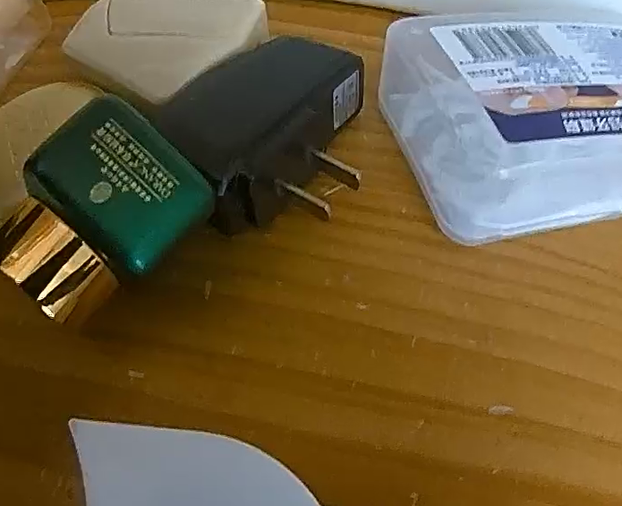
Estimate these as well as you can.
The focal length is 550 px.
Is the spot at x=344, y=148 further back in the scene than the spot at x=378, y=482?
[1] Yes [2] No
[1] Yes
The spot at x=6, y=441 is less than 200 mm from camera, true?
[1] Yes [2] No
[1] Yes
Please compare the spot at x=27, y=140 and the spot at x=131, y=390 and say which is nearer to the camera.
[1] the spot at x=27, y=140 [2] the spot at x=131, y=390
[2] the spot at x=131, y=390
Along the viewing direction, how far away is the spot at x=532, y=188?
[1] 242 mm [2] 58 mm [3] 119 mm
[3] 119 mm
